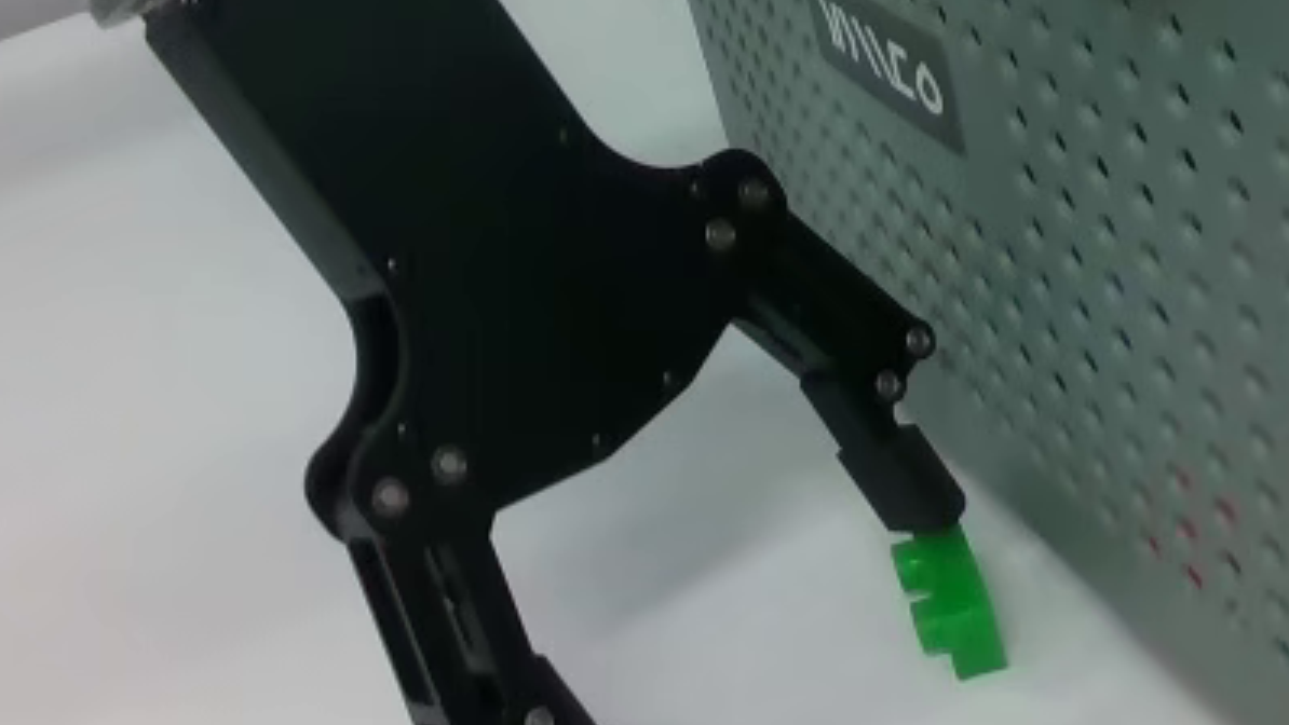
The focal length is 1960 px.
How far from the camera would you say the green block is? Report lengths in millimetres. Answer in JSON.
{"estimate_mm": 345}
Report the longest visible dimension of the green block. Report lengths in millimetres. Answer in JSON.
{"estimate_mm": 25}
What's the green block's width? Report lengths in millimetres. Answer in JSON.
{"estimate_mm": 14}
